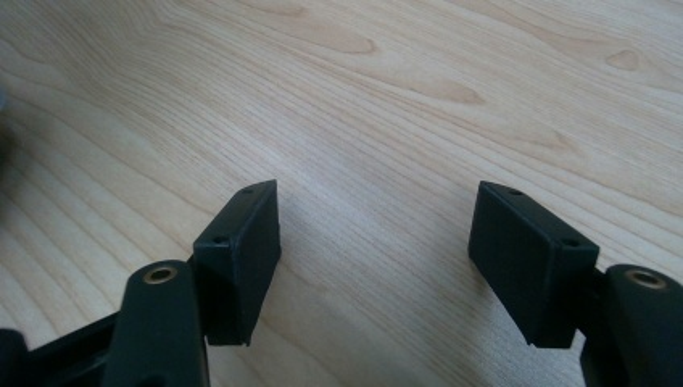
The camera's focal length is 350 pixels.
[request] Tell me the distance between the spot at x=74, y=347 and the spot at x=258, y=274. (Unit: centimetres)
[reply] 3.3 centimetres
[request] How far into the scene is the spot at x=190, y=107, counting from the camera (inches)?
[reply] 5.4 inches
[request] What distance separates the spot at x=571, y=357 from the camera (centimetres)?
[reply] 8.5 centimetres
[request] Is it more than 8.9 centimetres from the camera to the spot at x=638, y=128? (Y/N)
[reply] Y
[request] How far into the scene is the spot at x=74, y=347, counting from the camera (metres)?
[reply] 0.058 metres
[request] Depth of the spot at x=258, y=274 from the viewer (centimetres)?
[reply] 7.6 centimetres
